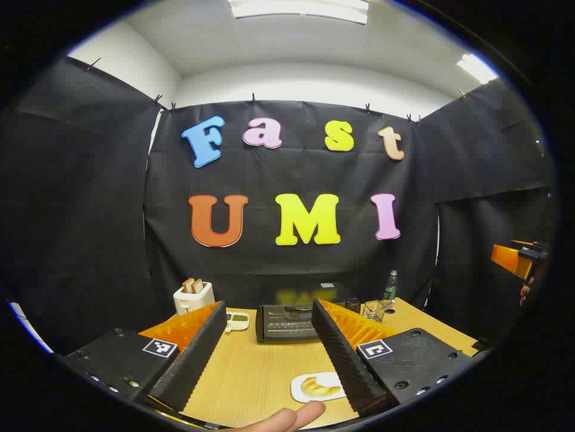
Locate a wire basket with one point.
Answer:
[373,310]

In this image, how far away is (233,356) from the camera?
16.40 inches

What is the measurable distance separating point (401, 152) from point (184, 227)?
1378mm

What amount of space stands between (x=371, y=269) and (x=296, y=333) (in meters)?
0.610

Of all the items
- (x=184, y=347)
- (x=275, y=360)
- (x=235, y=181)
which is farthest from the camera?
(x=235, y=181)

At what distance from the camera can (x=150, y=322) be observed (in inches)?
25.93

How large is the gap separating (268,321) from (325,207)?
26.34 inches

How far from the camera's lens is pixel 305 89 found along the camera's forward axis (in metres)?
1.109

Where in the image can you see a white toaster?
(193, 297)

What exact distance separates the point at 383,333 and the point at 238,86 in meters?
1.554

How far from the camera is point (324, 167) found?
998mm

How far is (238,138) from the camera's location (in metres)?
0.962

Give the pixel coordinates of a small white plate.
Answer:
[300, 393]

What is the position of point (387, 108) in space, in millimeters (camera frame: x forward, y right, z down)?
(1093, 782, -922)

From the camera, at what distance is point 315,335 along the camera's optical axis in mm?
508

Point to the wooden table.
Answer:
[253,378]

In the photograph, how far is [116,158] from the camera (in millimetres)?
573

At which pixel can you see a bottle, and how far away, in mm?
(391, 285), 704 mm

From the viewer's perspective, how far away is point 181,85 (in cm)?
101.9

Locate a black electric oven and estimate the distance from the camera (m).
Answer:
(286, 323), 0.503 m

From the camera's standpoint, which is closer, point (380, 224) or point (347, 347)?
point (347, 347)

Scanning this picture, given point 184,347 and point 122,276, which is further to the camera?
point 122,276

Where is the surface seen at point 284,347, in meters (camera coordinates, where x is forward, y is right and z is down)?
(0.490, 0.001, 0.491)
